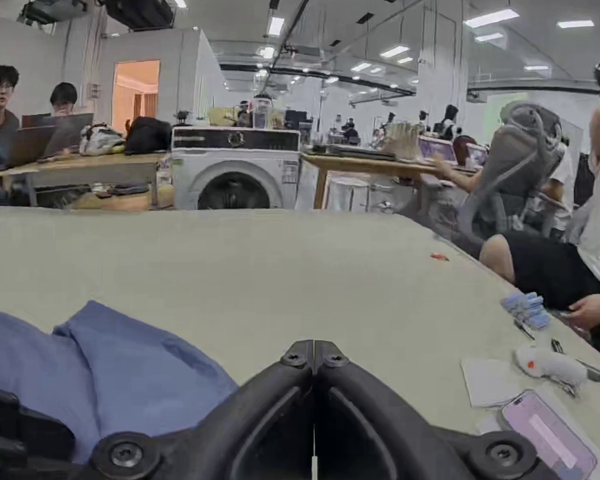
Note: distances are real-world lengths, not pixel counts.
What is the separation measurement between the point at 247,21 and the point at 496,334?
8.68m

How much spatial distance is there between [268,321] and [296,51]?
8.52m

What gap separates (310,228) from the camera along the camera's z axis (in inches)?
31.94

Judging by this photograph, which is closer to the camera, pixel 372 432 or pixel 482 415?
pixel 372 432

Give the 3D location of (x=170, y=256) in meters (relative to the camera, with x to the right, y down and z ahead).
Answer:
(-0.290, 0.038, 0.568)

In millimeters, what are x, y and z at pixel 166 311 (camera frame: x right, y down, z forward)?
(-211, 115, 391)

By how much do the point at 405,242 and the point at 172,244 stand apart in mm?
629

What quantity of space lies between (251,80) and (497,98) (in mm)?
6523

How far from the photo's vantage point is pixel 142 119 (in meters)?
1.01

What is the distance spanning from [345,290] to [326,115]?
7814mm

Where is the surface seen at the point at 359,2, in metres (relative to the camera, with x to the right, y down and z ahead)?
(1.630, -6.758, 5.656)

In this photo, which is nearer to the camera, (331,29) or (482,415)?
(482,415)

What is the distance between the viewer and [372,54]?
6887 millimetres

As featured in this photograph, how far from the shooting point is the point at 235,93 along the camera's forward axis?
7.20 meters

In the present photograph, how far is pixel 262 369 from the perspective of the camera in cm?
31.2

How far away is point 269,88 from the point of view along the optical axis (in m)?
7.07

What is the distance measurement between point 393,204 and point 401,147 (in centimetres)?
222.7

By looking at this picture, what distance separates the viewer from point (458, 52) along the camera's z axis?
464.9 cm

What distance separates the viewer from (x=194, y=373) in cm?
28.6

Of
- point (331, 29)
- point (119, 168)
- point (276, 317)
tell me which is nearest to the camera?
point (276, 317)

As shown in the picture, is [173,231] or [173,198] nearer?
[173,231]

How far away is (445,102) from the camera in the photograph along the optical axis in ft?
16.89

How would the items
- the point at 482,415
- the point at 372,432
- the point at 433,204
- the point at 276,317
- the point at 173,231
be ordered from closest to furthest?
the point at 372,432 → the point at 482,415 → the point at 276,317 → the point at 173,231 → the point at 433,204
